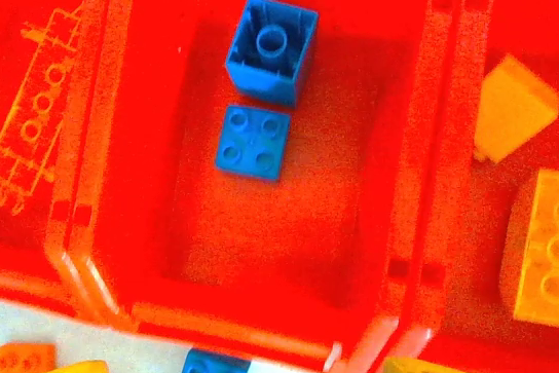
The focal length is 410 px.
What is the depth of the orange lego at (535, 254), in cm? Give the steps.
Real size: about 6.3 cm
Edges: (535, 177), (535, 322)
Size in pixels = 322 - 177 = 145 px
Distance = focal length * real size / size in pixels = 410 * 6.3 / 145 = 17.8 cm
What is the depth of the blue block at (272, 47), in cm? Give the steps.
Real size: about 4.4 cm
Edges: (256, 96), (287, 4)
Size in pixels = sqrt((287 - 256)^2 + (96 - 4)^2) = 97 px
Distance = focal length * real size / size in pixels = 410 * 4.4 / 97 = 18.6 cm
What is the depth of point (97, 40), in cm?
14.8
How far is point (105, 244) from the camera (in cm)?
15.8
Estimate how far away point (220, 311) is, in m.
0.18
